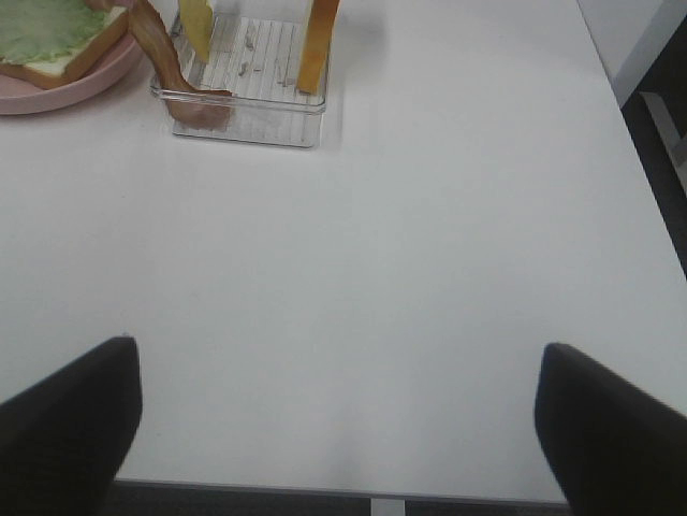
Query: To center the plate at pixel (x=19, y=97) on the gripper's axis, what sideways and vertical motion is required? No need to be exact.
Result: Move 238 mm left and 26 mm up to align with the plate.
Query: If we only count the gripper's forward direction, how far is the plate from the fingertips? No need to be exact.
Result: Approx. 324 mm.
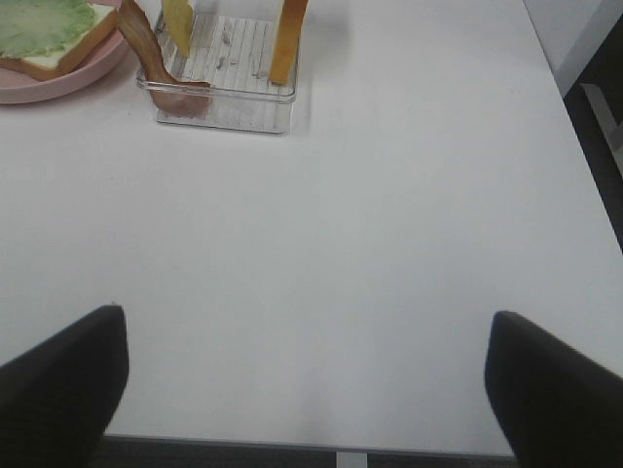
Query: To center the plate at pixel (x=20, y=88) on the gripper's axis, what sideways and vertical motion is required? No need to be exact.
Result: Move 236 mm left and 26 mm up to align with the plate.
Query: If we only count the gripper's forward direction, how far is the plate from the fingertips? No need to be exact.
Result: Approx. 325 mm.
